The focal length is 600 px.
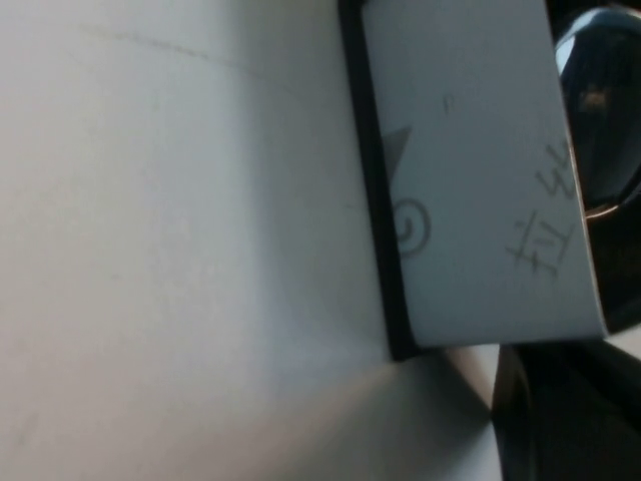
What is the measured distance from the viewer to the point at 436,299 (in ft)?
0.281

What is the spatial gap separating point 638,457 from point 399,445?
31 mm

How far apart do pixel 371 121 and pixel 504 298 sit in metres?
0.032

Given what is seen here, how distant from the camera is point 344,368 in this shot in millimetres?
78

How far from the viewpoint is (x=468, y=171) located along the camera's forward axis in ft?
0.261

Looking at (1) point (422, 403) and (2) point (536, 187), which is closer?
(2) point (536, 187)

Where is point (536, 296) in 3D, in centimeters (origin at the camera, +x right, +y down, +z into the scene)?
(2.7, 0.6, 7.5)

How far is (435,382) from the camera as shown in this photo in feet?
0.332

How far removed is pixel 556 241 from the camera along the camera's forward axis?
7.3cm

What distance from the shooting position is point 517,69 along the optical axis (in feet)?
0.239

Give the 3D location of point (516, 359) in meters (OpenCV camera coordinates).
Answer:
(0.033, 0.018, 0.101)

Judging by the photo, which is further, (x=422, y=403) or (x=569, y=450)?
(x=422, y=403)

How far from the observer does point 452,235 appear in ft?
0.270

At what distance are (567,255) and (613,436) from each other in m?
0.024

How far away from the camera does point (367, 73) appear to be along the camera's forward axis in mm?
89

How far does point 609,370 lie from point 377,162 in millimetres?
47

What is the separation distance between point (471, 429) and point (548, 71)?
0.066 meters

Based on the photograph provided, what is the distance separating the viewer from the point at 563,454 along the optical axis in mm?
72

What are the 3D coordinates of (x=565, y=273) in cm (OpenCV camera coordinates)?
(3.0, 0.3, 7.2)
